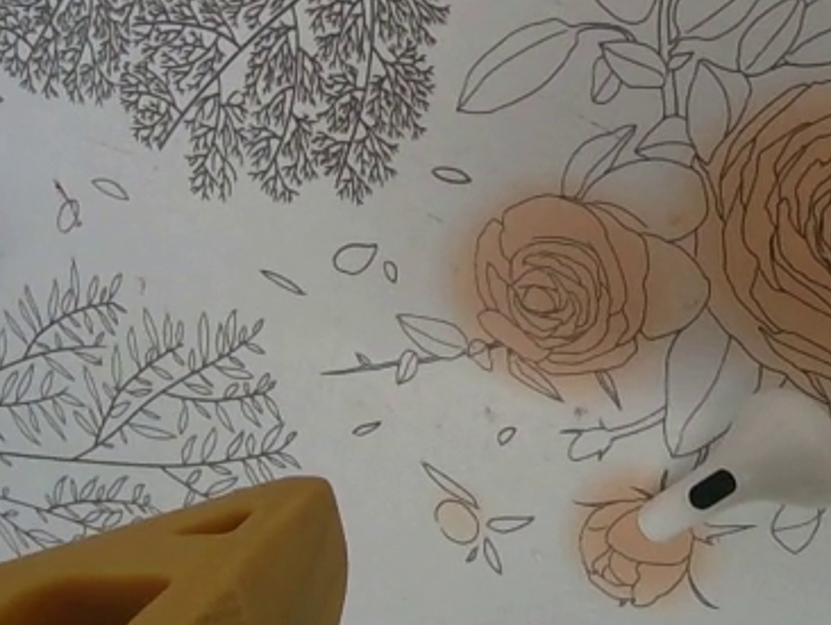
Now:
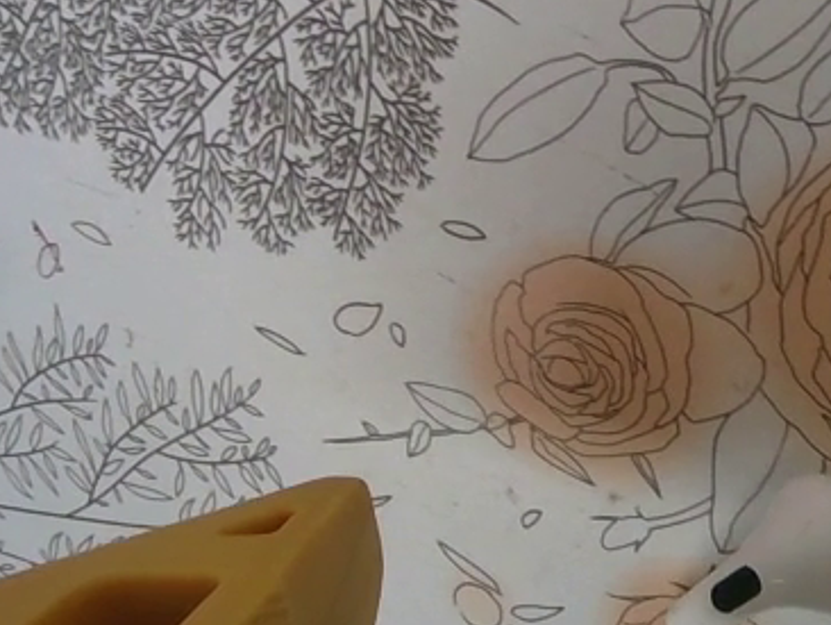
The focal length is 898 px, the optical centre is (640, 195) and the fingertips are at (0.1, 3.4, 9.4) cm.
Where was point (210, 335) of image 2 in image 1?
[217, 279]
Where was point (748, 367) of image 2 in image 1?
[696, 287]
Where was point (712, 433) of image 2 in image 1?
[666, 348]
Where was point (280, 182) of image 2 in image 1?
[288, 137]
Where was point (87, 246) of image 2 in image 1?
[105, 201]
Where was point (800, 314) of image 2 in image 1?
[739, 239]
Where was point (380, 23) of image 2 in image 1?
out of view
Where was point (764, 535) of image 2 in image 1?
[736, 439]
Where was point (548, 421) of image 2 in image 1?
[523, 345]
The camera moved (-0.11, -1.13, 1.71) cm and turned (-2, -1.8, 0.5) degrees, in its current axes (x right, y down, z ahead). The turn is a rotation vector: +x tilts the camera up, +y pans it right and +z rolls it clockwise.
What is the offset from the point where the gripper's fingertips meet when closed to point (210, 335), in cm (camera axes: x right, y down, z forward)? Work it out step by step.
In image 1: (217, 279)
Lens distortion: small
Without the rotation = (217, 279) rotated by (2, 1.8, -0.5) degrees = (253, 250)
Disparity in y = 250 - 335 = -85 px
Pixels from centre = 250 - 195 = 55 px
Depth = (focal length * move down - pixels from centre * move ahead) / disparity = (898 * (-1.13) - 55 * 1.71) / (-85) = (-1014.74 - 94.05) / (-85) = -1108.79 / (-85) = 13.0 cm
Right of the camera = (x - centre x) * depth / focal length = (210 - 640) * 13.0 / 898 = -6.2 cm
Down from the camera = (y - centre y) * depth / focal length = (335 - 195) * 13.0 / 898 = 2.0 cm
Offset = (right, down, depth) - fingertips = (-6.2, 2.0, 13.0) - (0.1, 3.4, 9.4) = (-6.3, -1.4, 3.6) cm
Would the fingertips close on that exact spot? no
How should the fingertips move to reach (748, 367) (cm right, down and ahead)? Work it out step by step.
In image 1: (696, 287)
Lens distortion: small
Without the rotation = (696, 287) rotated by (2, 1.8, -0.5) degrees = (725, 255)
Disparity in y = 255 - 367 = -112 px
Pixels from centre = 255 - 195 = 60 px
Depth = (focal length * move down - pixels from centre * move ahead) / disparity = (898 * (-1.13) - 60 * 1.71) / (-112) = (-1014.74 - 102.6) / (-112) = -1117.34 / (-112) = 10.0 cm
Right of the camera = (x - centre x) * depth / focal length = (748 - 640) * 10.0 / 898 = 1.2 cm
Down from the camera = (y - centre y) * depth / focal length = (367 - 195) * 10.0 / 898 = 1.9 cm
Offset = (right, down, depth) - fingertips = (1.2, 1.9, 10.0) - (0.1, 3.4, 9.4) = (1.1, -1.5, 0.6) cm
Would the fingertips close on that exact spot? maybe
